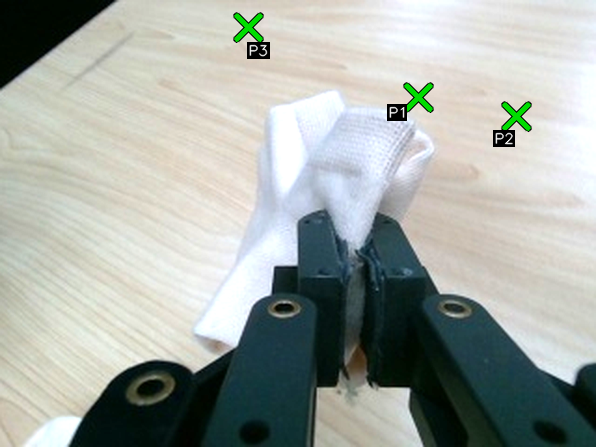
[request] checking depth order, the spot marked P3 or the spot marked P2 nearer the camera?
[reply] The spot marked P2
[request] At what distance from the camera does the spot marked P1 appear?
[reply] Roughly 25.6 centimeters
